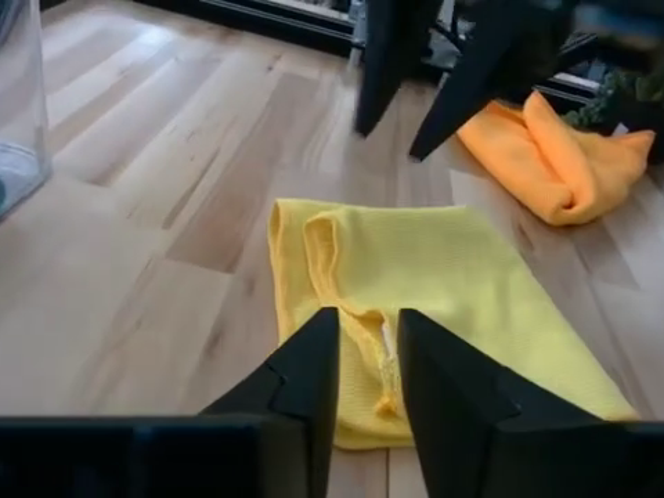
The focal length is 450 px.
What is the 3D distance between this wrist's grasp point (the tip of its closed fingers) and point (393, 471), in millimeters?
98

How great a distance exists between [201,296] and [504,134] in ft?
1.046

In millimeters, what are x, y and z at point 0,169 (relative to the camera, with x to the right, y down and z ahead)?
(-170, -41, 229)

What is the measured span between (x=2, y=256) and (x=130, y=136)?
0.426ft

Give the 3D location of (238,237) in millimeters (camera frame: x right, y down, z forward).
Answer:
(-54, -7, 260)

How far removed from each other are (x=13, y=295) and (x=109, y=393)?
0.070 m

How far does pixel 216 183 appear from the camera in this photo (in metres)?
0.294

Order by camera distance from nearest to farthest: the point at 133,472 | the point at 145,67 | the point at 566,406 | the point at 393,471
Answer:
1. the point at 133,472
2. the point at 566,406
3. the point at 393,471
4. the point at 145,67

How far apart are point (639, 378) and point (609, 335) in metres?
0.029

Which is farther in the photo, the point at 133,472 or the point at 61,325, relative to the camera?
the point at 61,325

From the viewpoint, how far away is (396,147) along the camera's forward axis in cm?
38.3

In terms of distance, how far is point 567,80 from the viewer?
0.550 m

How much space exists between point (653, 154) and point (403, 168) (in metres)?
0.297

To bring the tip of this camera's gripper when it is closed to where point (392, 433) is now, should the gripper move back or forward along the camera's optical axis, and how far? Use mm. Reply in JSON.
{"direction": "forward", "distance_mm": 73}

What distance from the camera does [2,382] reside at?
172 mm

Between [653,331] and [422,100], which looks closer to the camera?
[653,331]

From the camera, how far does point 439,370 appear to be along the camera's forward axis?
0.073 metres

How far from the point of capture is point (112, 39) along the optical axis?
1.397ft

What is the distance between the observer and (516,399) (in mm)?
63

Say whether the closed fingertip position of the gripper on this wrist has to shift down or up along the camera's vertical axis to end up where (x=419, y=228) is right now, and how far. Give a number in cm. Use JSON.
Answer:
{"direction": "up", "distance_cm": 3.2}

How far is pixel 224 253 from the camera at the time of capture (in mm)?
248

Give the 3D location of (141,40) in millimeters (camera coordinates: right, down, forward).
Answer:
(-186, -203, 437)

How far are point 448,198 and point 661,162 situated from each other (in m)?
0.301

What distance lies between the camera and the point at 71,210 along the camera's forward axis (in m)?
0.248

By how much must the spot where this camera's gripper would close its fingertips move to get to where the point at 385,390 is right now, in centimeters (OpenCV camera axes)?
(1.2, 4.1, 8.3)

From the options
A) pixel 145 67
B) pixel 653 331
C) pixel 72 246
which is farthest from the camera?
pixel 145 67

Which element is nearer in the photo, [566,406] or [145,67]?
[566,406]
